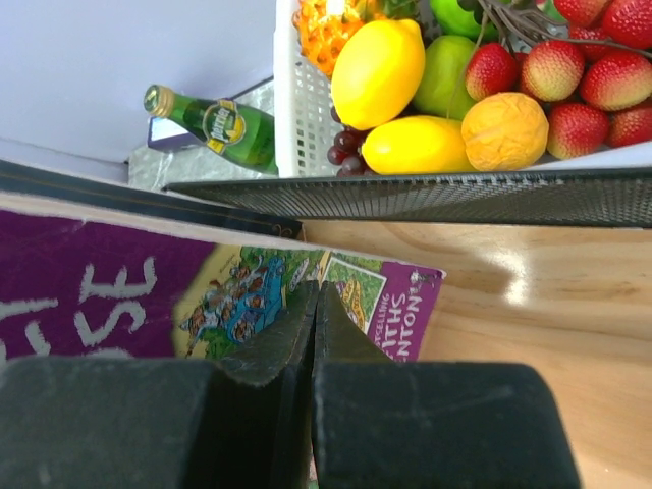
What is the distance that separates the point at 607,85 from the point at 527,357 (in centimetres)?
18.9

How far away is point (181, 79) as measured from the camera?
557 millimetres

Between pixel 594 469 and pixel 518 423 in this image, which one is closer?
pixel 518 423

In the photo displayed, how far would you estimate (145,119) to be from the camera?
2.109 feet

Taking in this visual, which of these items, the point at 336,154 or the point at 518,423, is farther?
the point at 336,154

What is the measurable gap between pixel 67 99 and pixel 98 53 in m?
0.124

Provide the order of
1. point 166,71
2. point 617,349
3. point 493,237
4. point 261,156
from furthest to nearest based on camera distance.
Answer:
point 166,71
point 261,156
point 493,237
point 617,349

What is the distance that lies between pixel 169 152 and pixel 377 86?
18.42 inches

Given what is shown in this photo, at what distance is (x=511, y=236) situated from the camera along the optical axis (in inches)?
7.53

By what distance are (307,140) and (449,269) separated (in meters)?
0.228

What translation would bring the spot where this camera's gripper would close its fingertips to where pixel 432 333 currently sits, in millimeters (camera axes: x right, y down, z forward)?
(57, 29, 60)

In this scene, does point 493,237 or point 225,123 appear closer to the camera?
point 493,237

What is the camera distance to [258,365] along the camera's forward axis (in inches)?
2.90

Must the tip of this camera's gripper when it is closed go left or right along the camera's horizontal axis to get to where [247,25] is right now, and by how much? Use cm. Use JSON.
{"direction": "left", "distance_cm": 9.7}

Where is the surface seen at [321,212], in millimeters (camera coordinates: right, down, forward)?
(-7, -18, 234)

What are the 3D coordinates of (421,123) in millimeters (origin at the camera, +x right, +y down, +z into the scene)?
(68, -93, 313)

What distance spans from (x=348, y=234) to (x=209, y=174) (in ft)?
1.365

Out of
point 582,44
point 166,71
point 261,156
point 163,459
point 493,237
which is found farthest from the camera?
point 166,71

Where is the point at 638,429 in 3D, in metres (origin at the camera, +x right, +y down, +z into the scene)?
(0.121, 0.074, 0.157)

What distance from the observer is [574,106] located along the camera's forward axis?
10.60 inches

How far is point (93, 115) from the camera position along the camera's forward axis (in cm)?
61.1

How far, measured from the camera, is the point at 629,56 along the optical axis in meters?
0.245

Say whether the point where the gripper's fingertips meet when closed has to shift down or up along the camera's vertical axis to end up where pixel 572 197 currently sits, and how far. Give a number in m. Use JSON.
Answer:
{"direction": "up", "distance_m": 0.033}

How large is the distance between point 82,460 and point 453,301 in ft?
0.633

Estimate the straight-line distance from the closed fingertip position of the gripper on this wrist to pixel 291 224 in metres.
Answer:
0.111

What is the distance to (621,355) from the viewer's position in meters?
0.162

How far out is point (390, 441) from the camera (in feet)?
0.098
